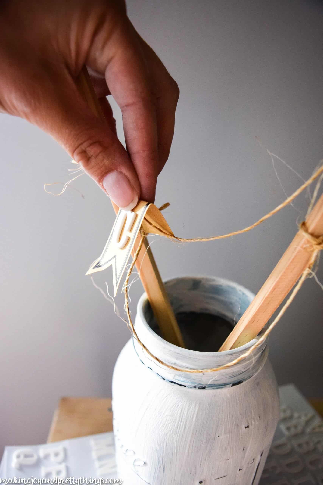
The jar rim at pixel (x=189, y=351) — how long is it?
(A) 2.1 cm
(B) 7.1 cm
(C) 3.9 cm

B

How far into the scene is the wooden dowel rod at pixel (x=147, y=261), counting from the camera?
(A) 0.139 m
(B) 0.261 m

B

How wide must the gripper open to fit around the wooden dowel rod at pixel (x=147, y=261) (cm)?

0.8 cm

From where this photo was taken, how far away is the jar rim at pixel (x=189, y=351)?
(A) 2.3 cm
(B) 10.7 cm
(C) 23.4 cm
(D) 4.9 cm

C

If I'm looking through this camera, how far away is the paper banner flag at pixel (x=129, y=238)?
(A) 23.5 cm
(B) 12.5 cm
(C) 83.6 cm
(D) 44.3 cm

A

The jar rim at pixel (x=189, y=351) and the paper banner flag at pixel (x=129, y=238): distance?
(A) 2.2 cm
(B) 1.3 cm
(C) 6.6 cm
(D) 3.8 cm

C

